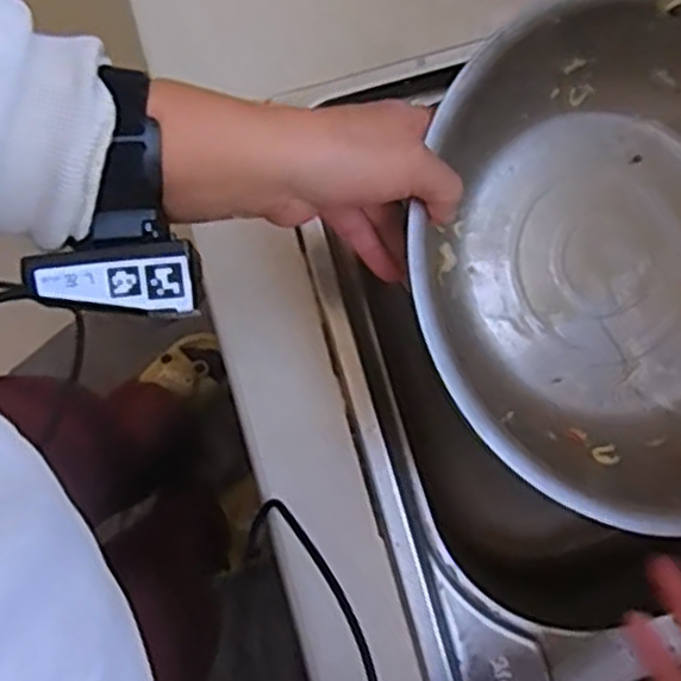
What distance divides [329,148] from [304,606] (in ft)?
0.960

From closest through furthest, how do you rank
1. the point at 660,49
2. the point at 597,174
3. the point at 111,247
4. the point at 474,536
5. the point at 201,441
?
the point at 111,247 → the point at 660,49 → the point at 597,174 → the point at 474,536 → the point at 201,441

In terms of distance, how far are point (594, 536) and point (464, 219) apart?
28.8cm

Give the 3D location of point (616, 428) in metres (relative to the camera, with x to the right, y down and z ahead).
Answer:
(0.168, 0.053, 0.517)

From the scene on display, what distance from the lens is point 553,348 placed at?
1.723ft

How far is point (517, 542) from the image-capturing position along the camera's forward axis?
0.687 metres

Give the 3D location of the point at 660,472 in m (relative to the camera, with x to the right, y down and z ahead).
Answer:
(0.181, 0.074, 0.482)

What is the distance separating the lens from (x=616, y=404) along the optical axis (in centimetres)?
52.5

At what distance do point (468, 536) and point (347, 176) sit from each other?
42.5cm

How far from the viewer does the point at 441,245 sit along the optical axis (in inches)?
19.57

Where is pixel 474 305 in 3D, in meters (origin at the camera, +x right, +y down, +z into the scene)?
(0.082, -0.022, 0.515)

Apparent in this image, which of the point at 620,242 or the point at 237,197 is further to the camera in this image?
the point at 620,242

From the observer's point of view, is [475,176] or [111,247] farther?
[475,176]

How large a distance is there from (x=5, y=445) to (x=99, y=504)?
60.7 cm

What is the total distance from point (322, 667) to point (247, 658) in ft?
2.223

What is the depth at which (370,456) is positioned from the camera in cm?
52.2

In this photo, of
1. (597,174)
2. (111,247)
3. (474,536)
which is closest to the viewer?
(111,247)

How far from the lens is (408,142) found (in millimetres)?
376

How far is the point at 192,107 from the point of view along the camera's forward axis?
345 millimetres

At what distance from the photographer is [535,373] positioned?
52.3 centimetres

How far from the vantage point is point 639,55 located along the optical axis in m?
0.482

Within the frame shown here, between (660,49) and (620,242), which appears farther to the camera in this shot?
(620,242)

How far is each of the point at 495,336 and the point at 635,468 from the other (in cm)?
10.9
